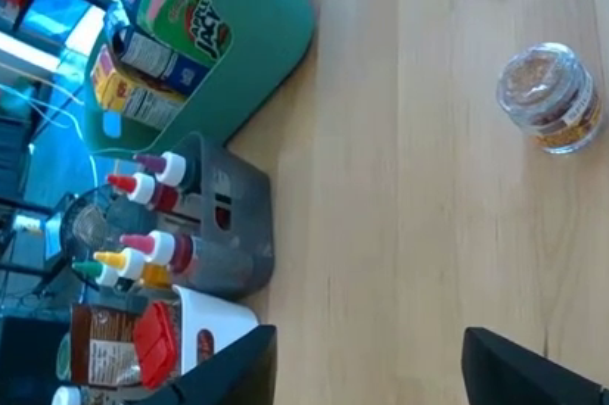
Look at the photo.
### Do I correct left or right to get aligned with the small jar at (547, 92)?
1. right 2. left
1

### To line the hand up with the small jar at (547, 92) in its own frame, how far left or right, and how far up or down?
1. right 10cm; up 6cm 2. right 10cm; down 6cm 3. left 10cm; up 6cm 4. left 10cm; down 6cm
1

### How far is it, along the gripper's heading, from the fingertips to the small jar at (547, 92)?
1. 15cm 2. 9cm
1

